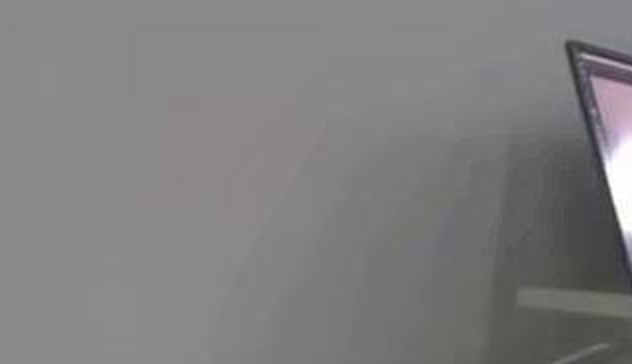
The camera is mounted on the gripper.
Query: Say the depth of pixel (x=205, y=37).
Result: 0.609 metres
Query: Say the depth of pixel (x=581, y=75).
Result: 0.675 metres
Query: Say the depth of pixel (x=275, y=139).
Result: 0.632 metres
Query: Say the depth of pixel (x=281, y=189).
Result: 0.632 metres
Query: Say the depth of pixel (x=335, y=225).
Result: 0.650 metres
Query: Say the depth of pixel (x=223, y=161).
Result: 0.611 metres
